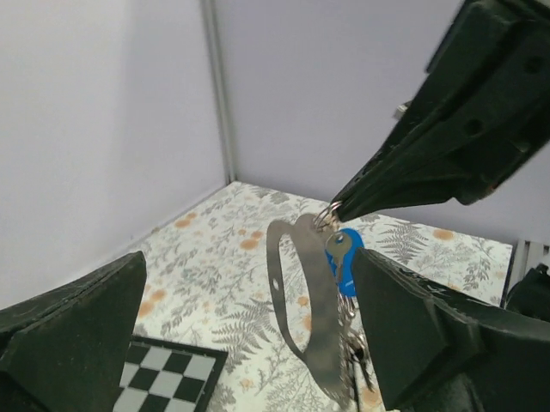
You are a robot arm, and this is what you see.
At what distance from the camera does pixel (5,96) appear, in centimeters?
Roughly 58.3 centimeters
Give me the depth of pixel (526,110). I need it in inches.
Roughly 7.0 inches
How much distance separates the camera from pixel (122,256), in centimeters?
Roughly 80.8 centimeters
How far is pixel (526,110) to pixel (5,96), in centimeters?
Roughly 70.7 centimeters
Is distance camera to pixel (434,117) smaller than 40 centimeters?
Yes
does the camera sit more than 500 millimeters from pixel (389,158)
No
